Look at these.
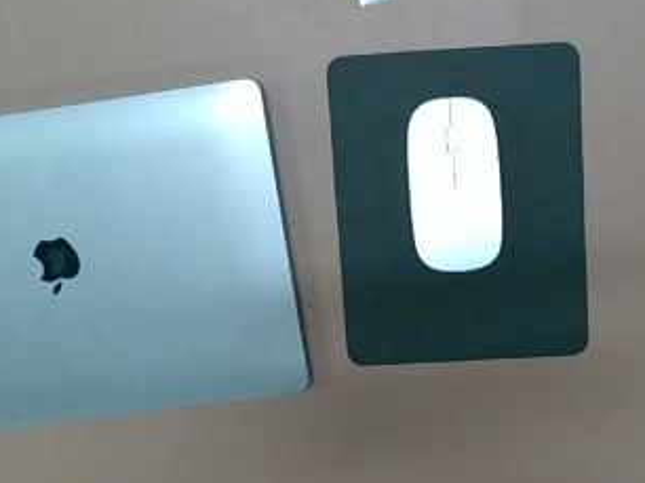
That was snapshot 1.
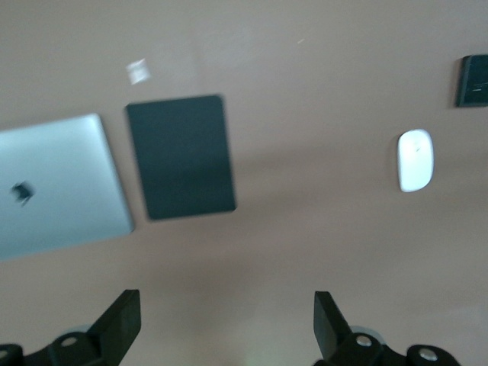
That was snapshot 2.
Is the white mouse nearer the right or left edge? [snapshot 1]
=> right
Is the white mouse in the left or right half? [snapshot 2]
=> right
